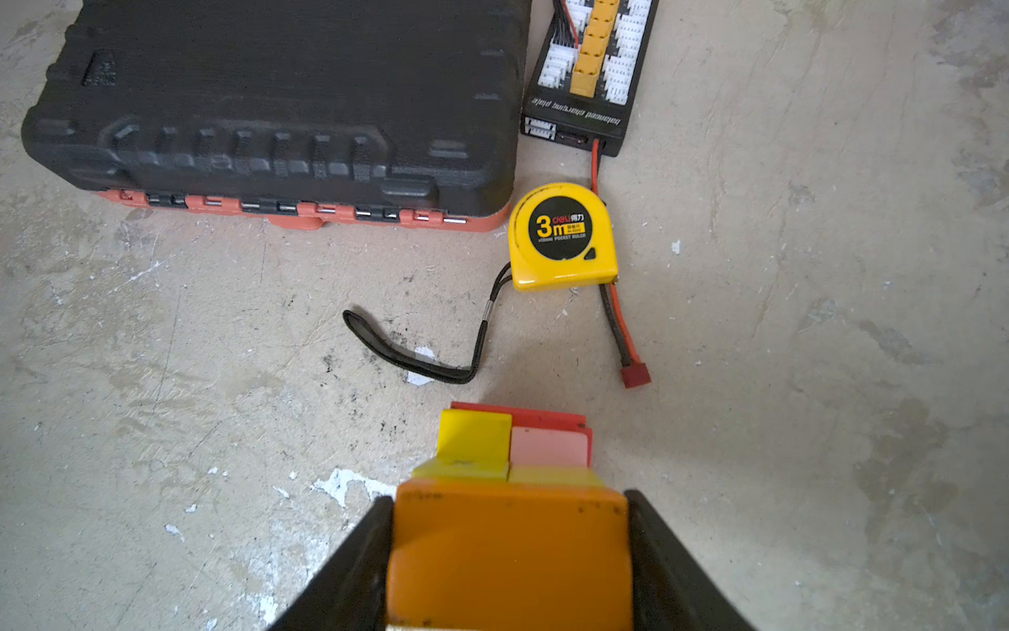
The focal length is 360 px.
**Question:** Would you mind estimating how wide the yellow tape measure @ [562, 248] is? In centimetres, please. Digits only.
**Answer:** 5.6

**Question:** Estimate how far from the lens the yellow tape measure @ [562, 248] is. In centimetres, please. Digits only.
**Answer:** 19.2

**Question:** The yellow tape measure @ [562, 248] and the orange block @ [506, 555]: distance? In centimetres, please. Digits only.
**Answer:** 14.2

